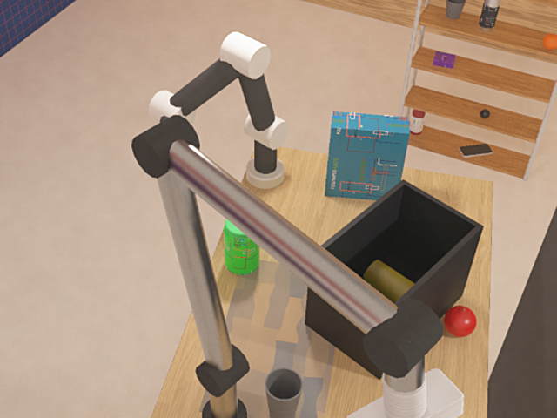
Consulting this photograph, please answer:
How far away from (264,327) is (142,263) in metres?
1.447

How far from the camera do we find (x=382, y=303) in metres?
0.889

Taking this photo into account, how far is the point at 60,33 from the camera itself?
4.131 meters

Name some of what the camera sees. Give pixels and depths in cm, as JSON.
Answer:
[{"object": "jar", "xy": [239, 251], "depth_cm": 164.5}]

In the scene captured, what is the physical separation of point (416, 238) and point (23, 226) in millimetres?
1941

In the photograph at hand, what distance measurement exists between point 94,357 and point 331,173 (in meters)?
1.258

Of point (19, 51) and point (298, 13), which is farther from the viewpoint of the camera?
point (298, 13)

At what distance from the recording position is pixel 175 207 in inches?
42.88

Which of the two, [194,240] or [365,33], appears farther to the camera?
[365,33]

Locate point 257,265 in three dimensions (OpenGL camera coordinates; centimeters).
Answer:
(-4.8, -12.6, -170.6)

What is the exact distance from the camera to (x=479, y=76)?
320.0cm

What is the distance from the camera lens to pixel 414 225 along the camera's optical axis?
165.5cm

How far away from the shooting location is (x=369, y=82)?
3.884 m

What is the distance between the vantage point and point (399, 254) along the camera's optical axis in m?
1.744

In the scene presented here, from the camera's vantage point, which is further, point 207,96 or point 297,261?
point 207,96

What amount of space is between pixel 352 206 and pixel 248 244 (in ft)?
1.170

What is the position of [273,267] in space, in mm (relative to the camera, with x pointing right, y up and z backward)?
(-11, -133, -1725)

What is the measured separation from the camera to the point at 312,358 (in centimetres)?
155.3
